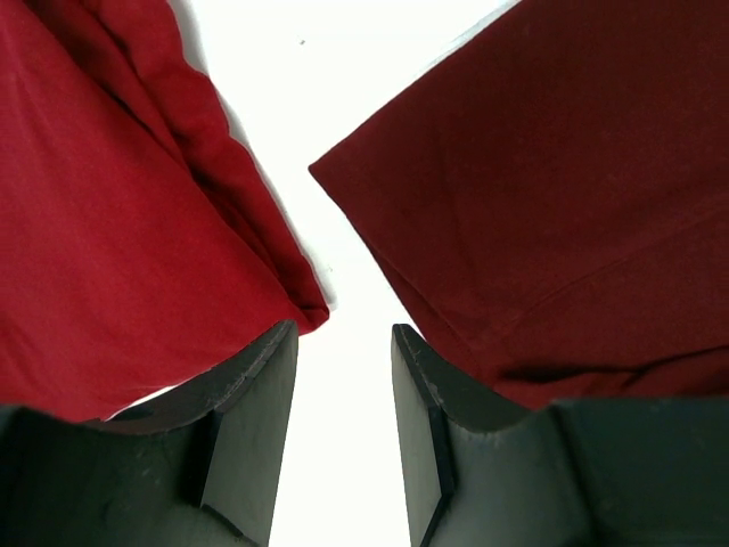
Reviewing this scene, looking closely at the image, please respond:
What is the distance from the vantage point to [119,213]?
186 millimetres

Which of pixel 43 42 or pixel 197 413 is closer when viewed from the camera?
pixel 197 413

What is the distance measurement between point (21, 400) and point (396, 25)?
0.333 metres

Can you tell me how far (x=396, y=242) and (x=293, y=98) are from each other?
0.079 meters

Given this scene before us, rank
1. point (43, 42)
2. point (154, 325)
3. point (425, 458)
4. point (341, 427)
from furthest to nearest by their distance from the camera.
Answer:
1. point (341, 427)
2. point (154, 325)
3. point (43, 42)
4. point (425, 458)

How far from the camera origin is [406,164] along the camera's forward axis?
0.190 metres

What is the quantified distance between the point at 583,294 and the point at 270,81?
0.563 feet

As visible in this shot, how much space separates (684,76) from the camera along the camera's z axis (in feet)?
0.520

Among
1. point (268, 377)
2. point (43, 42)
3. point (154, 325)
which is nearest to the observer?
point (268, 377)

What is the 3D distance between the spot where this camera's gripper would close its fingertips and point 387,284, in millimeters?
83

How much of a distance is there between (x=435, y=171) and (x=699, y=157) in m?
0.101

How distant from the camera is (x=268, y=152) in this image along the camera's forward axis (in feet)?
0.688

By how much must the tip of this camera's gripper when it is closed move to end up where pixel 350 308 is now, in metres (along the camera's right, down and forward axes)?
(0.000, -0.002, 0.091)

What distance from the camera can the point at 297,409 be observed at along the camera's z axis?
284mm

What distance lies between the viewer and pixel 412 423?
0.090 meters

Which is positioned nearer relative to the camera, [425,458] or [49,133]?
[425,458]

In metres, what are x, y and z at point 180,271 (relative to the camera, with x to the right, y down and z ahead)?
(-0.080, -0.004, 0.197)

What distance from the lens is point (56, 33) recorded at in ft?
0.578

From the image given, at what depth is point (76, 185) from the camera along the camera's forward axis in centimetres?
18.5

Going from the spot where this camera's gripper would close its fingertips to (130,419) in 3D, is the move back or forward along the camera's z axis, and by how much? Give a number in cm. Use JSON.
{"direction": "back", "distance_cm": 8.0}

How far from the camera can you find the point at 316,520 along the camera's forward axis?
1.100 feet

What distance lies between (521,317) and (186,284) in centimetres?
15.7

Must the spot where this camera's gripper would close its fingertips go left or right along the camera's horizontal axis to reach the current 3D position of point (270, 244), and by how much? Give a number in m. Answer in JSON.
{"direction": "left", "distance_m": 0.038}

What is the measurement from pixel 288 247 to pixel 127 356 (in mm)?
104

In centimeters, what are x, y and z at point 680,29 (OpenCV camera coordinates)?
(11.1, -8.7, 15.3)

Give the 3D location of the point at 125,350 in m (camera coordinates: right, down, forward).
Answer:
(-0.122, 0.036, 0.230)

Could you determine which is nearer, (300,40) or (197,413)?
(197,413)
